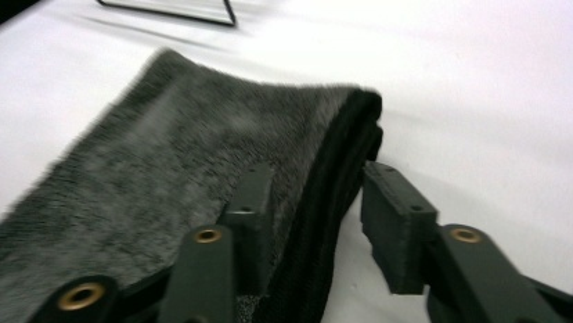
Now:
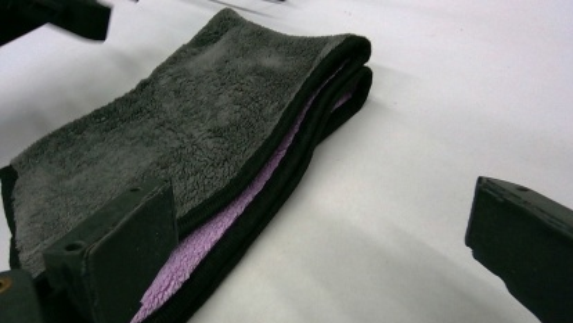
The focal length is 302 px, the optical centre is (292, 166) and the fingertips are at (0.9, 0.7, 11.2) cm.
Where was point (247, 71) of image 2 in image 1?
[214, 142]
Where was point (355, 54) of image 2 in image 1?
[364, 115]
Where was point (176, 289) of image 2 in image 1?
out of view
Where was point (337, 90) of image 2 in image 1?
[350, 171]
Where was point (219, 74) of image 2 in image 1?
[175, 150]
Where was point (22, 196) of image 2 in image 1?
out of view
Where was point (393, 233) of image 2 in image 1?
out of view
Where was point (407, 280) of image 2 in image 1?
out of view
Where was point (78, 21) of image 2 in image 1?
out of view
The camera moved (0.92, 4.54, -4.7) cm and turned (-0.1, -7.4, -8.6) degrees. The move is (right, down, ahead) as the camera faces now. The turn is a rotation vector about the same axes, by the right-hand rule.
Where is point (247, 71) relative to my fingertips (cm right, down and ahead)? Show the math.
Match in image 1: (214, 142)
Lens distortion: small
With the camera's turn undone = (214, 142) rotated by (0.1, 7.4, 8.6) degrees = (259, 134)
Disparity in y = 134 - 71 = 63 px
Pixels from centre = 134 - 166 = -32 px
Depth = (focal length × move down - pixels from centre × move ahead) / disparity = (302 × 4.54 - (-32) × (-4.7)) / 63 = (1371.08 - 150.4) / 63 = 1220.68 / 63 = 19.4 cm
Right of the camera = (x - centre x) × depth / focal length = (247 - 292) × 19.4 / 302 = -2.9 cm
Down from the camera = (y - centre y) × depth / focal length = (71 - 166) × 19.4 / 302 = -6.1 cm
From the fingertips = (right, down, depth) - fingertips = (-2.9, -6.1, 19.4) - (0.9, 0.7, 11.2) = (-3.8, -6.8, 8.2) cm
Would closing now pinch that exact spot? no
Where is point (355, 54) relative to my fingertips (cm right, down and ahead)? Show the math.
Match in image 1: (364, 115)
Lens distortion: small
With the camera's turn undone = (364, 115) rotated by (0.1, 7.4, 8.6) degrees = (414, 127)
Disparity in y = 127 - 54 = 73 px
Pixels from centre = 127 - 166 = -39 px
Depth = (focal length × move down - pixels from centre × move ahead) / disparity = (302 × 4.54 - (-39) × (-4.7)) / 73 = (1371.08 - 183.3) / 73 = 1187.78 / 73 = 16.3 cm
Right of the camera = (x - centre x) × depth / focal length = (355 - 292) × 16.3 / 302 = 3.4 cm
Down from the camera = (y - centre y) × depth / focal length = (54 - 166) × 16.3 / 302 = -6.0 cm
From the fingertips = (right, down, depth) - fingertips = (3.4, -6.0, 16.3) - (0.9, 0.7, 11.2) = (2.5, -6.7, 5.1) cm
Would closing now pinch that exact spot? no
